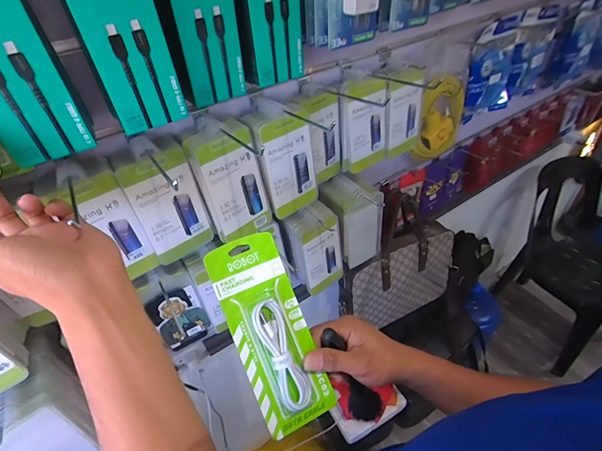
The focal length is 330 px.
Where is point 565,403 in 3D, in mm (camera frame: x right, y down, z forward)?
(190, 128, 239)

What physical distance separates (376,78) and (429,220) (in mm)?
584

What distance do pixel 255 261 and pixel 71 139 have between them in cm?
22.0

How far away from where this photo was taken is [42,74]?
291 millimetres

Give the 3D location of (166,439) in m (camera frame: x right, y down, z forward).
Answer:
(-0.106, 0.168, 0.261)

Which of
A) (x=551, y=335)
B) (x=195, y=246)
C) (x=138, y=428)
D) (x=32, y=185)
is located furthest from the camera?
(x=551, y=335)

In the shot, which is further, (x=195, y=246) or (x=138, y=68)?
(x=195, y=246)

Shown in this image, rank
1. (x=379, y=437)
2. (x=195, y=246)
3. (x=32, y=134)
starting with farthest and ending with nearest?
(x=379, y=437) > (x=195, y=246) > (x=32, y=134)

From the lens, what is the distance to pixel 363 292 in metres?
0.866

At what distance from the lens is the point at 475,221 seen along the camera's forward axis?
1600mm

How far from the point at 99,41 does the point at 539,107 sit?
1266mm

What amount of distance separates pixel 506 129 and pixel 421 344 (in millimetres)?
710

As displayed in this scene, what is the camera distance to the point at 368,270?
0.831 m

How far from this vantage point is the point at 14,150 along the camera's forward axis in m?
0.311

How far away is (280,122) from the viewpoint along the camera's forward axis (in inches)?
18.70

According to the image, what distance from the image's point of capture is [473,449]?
24.1 centimetres

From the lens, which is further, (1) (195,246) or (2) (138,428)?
(1) (195,246)

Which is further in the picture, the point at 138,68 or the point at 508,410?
the point at 138,68

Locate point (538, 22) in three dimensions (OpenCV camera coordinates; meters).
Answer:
(0.632, -0.541, 0.886)

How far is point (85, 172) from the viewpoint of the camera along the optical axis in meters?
0.405

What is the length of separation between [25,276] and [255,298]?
0.197m

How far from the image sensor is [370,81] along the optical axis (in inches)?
22.20

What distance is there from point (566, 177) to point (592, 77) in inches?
17.95
